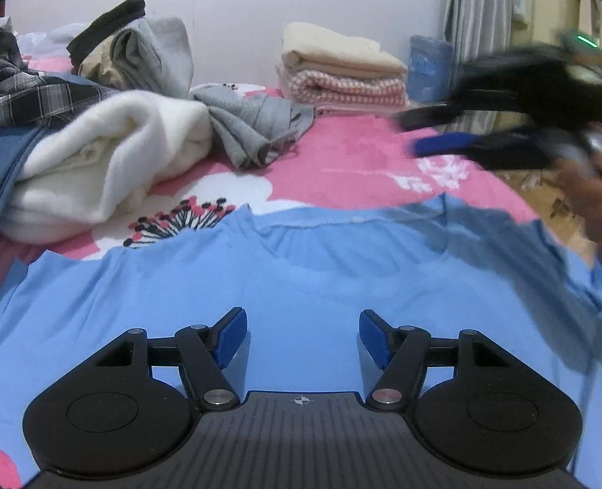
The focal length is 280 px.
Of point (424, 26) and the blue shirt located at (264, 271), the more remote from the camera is point (424, 26).
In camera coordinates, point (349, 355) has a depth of 149 millimeters.
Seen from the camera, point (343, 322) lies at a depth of 166 millimeters.
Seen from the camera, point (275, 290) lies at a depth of 183 millimeters.
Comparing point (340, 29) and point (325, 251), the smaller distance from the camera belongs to point (325, 251).
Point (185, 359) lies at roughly 75 millimeters from the camera.
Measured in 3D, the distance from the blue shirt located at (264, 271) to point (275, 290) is 18 millimeters.
